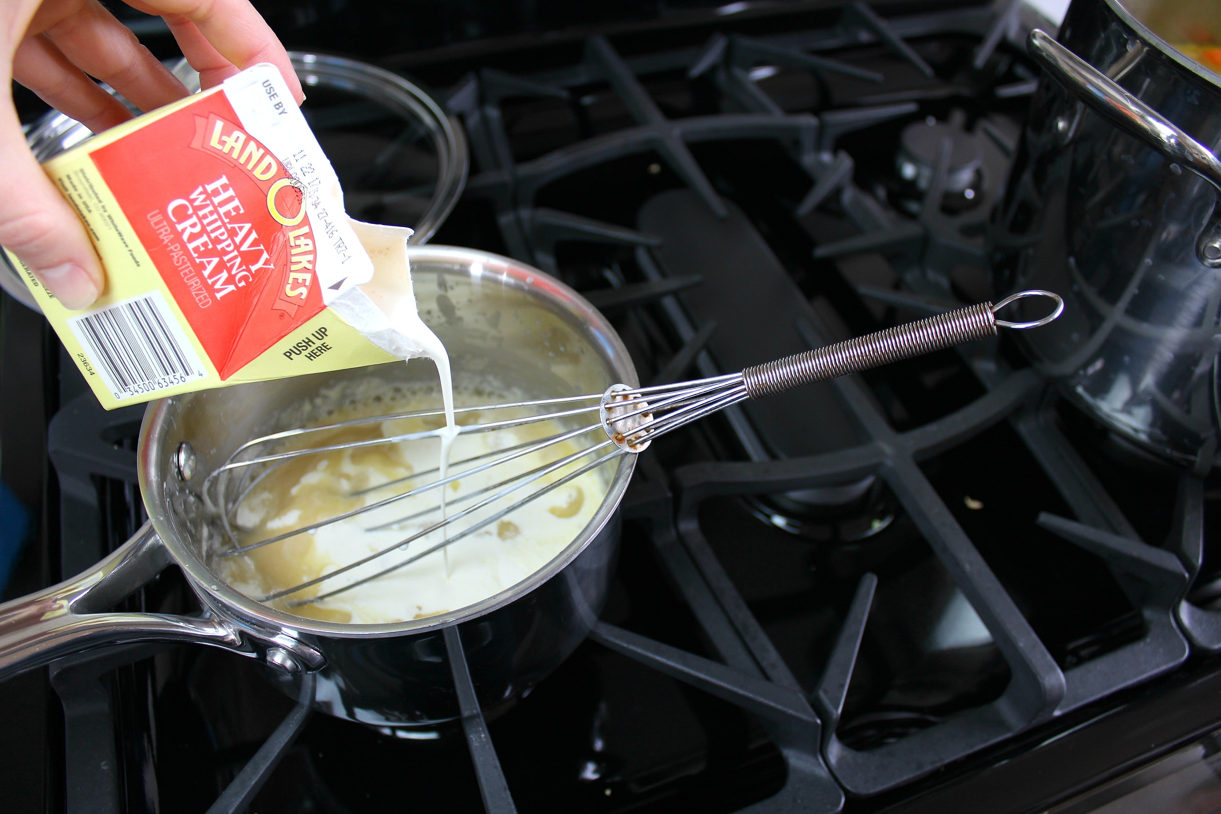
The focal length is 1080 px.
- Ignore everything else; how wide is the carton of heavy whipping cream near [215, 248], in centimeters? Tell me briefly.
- The true width of the carton of heavy whipping cream near [215, 248] is 8 cm.
